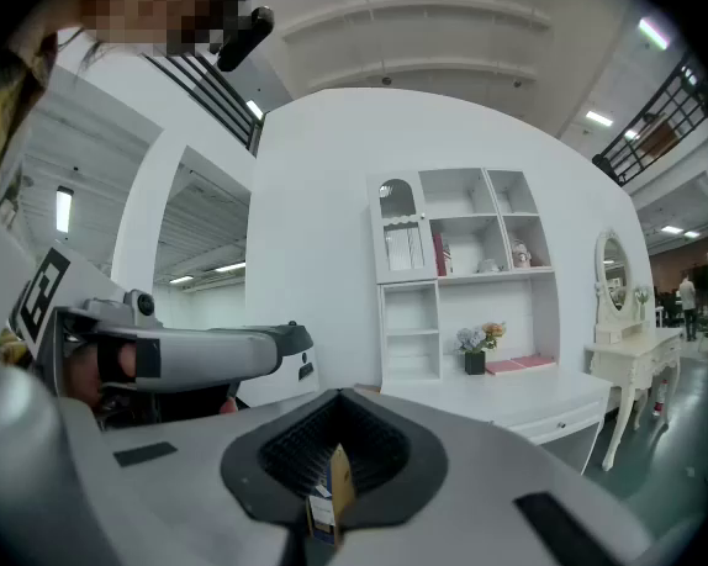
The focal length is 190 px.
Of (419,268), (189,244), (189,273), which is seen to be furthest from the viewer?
(189,273)

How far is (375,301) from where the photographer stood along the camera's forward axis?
1.148m

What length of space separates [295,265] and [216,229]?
6.561 feet

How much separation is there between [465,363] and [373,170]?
1.413m

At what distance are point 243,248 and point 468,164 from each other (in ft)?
10.765

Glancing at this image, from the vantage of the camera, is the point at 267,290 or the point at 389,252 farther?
the point at 267,290

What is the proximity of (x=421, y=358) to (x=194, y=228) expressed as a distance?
126.10 inches

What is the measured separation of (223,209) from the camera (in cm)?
191.1

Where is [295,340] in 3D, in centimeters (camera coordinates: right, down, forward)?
(-26.7, 26.5, 80.0)

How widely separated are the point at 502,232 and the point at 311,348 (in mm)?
1186

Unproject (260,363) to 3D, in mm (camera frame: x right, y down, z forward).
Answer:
(-55, 48, 97)

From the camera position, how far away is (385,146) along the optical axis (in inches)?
50.95

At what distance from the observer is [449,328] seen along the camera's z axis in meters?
1.039

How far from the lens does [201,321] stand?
4.032m

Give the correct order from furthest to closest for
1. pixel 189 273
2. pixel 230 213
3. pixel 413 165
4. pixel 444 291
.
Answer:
pixel 189 273
pixel 230 213
pixel 413 165
pixel 444 291

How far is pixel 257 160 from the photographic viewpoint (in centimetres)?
164.1

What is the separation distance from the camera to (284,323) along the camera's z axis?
128.3cm

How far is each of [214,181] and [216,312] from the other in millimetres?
3789

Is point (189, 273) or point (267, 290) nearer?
point (267, 290)

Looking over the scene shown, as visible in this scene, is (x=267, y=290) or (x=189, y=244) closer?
(x=267, y=290)

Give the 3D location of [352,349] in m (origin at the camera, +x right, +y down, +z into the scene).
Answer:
(-0.010, 0.424, 1.140)

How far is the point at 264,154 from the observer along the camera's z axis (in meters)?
1.628

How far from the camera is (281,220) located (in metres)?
1.418
